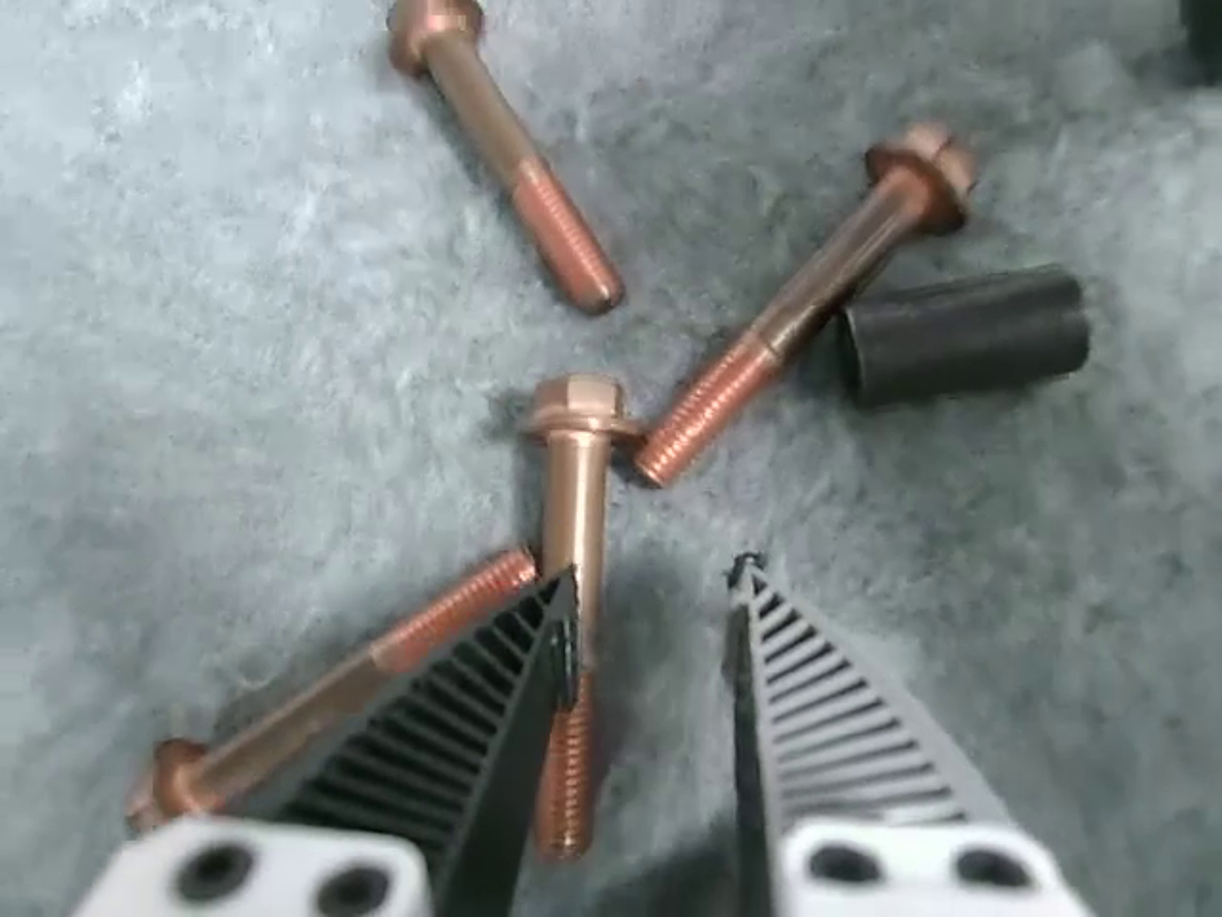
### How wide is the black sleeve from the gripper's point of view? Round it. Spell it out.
two centimetres

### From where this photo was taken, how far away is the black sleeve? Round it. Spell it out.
thirteen centimetres

